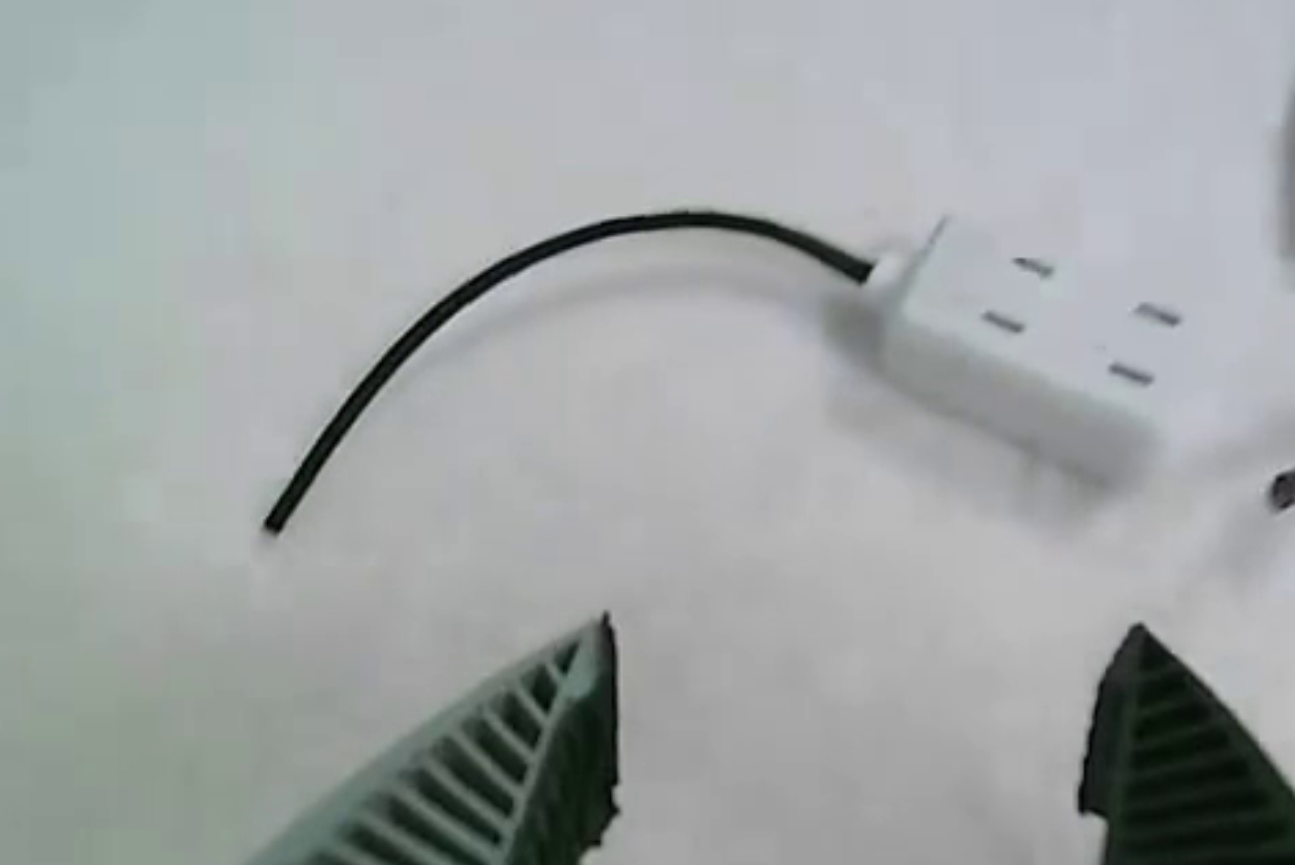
Edge to edge, the white plug at <1068, 358> spans 27 millimeters.
Measured along its longest side, the white plug at <1068, 358> is about 53 millimeters.
In this image, the depth of the white plug at <1068, 358> is roughly 184 millimeters.
